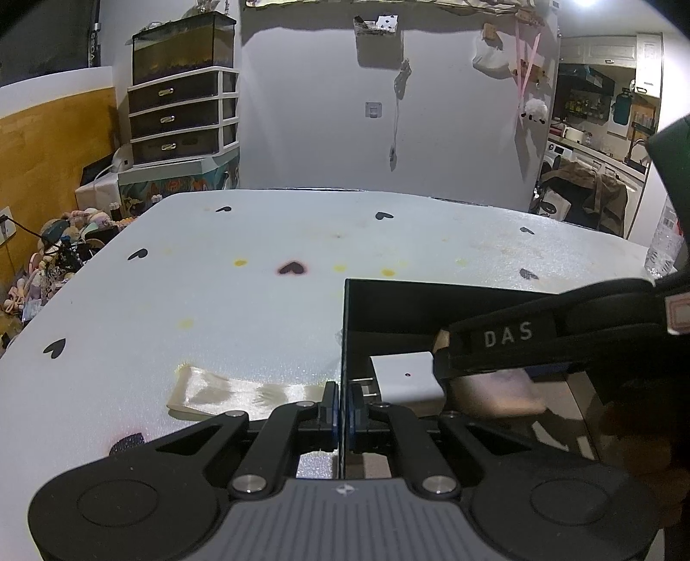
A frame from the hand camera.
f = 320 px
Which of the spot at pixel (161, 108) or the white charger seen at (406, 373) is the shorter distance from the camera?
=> The white charger seen at (406, 373).
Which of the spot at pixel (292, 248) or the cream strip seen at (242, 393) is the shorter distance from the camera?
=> The cream strip seen at (242, 393).
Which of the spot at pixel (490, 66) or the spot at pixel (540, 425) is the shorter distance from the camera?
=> The spot at pixel (540, 425).
